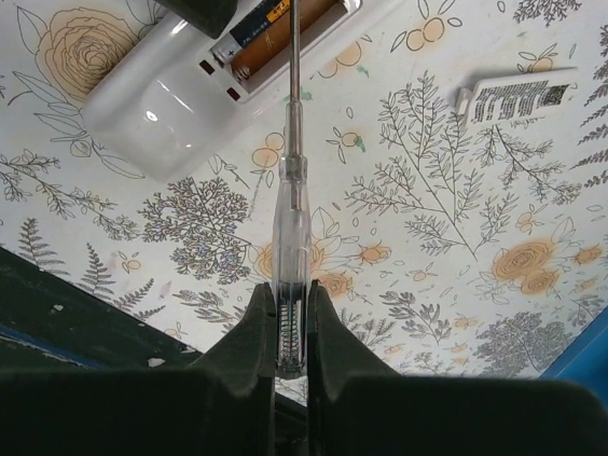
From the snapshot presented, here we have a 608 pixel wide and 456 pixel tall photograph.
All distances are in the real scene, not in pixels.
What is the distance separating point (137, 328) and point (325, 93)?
0.20m

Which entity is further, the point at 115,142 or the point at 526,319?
the point at 526,319

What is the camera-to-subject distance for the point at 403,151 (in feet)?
0.71

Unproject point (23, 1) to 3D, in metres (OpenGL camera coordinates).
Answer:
(-0.096, 0.077, -0.144)

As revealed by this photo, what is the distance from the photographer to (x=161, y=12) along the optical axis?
0.15 metres

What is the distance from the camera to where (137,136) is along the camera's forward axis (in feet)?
0.56

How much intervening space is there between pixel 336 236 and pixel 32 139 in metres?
0.16

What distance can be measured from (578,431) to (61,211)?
225 mm

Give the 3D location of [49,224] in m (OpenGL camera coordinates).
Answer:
(-0.128, 0.002, -0.210)

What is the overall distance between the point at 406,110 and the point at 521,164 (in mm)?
84

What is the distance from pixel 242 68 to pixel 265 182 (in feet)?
0.21

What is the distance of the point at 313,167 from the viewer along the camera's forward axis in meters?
0.21

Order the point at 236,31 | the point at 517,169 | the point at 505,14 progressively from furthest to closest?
1. the point at 517,169
2. the point at 505,14
3. the point at 236,31

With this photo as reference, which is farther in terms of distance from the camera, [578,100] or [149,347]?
[149,347]

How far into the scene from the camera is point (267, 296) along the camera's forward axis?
0.419 ft

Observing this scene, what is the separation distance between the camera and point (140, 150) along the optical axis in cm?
17.7

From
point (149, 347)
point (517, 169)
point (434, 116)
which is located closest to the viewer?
point (434, 116)

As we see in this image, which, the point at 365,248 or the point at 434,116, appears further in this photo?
the point at 365,248

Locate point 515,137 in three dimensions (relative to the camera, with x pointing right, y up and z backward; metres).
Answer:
(0.111, 0.047, -0.224)

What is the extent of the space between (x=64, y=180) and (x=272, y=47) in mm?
114

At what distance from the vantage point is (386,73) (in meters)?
0.19

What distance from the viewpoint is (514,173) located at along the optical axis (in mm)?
242

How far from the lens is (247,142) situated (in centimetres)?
19.8
